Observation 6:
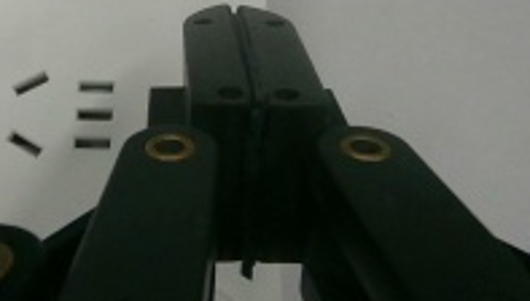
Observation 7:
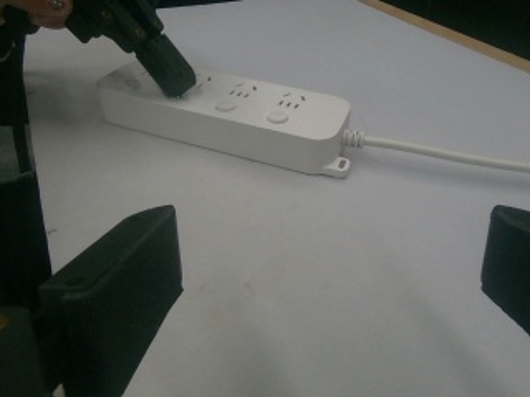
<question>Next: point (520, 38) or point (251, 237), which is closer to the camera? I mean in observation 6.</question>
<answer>point (251, 237)</answer>
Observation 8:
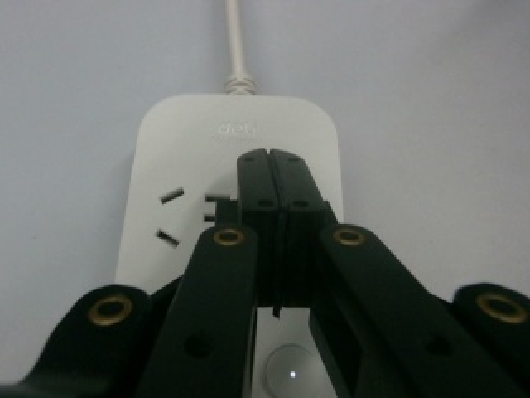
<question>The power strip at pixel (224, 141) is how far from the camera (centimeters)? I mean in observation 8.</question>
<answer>approx. 11.9 cm</answer>
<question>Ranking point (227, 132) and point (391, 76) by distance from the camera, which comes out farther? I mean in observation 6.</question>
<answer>point (391, 76)</answer>
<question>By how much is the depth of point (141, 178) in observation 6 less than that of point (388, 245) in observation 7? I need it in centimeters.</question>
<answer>14.4 cm</answer>
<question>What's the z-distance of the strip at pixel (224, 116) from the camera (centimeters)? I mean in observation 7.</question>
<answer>approx. 26.2 cm</answer>
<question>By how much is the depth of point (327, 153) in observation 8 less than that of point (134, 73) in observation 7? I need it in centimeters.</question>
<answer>19.3 cm</answer>
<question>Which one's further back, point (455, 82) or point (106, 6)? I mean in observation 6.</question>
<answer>point (455, 82)</answer>
